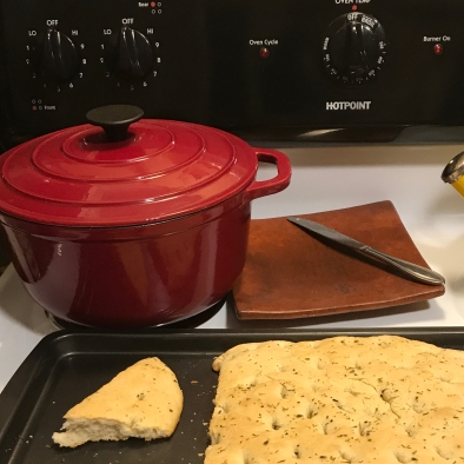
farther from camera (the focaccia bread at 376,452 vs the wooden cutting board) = The wooden cutting board
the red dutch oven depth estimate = 77.0 centimeters
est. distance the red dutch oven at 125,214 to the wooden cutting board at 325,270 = 23.8 centimeters
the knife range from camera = 93.4 centimeters
